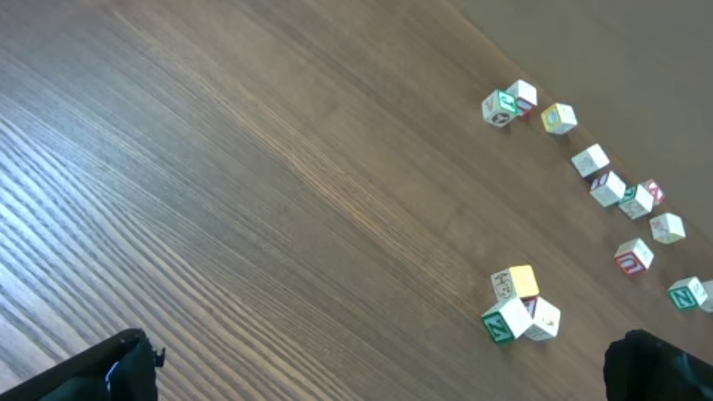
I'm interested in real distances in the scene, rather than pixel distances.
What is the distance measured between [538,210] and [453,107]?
0.516 ft

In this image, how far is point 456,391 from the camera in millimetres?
417

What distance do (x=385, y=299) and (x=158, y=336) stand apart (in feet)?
0.59

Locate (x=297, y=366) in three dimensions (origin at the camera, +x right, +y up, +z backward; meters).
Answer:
(-0.043, -0.125, -0.370)

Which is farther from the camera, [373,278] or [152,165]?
[373,278]

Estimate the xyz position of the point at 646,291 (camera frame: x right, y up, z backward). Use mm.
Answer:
(364, -115, -580)

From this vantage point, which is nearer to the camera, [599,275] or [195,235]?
[195,235]

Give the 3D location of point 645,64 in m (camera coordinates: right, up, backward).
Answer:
(0.369, 0.173, -0.582)

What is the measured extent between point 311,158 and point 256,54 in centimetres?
12.0

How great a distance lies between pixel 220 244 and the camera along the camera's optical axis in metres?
0.38

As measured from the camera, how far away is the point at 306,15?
0.52 m

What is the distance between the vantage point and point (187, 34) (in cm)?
44.9

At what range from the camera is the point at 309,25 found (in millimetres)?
519

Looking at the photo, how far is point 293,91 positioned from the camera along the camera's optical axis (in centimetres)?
47.4

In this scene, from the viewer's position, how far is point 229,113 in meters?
0.43

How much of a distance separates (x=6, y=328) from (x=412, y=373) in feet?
0.94

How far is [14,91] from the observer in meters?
0.36

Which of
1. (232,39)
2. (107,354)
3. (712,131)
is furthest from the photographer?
(712,131)

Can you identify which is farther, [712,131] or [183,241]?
[712,131]

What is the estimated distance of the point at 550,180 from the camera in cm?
58.6

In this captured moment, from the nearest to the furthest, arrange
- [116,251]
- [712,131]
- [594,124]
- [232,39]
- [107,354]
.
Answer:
[107,354]
[116,251]
[232,39]
[712,131]
[594,124]

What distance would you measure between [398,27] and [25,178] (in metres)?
0.42

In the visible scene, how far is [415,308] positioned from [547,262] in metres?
0.19
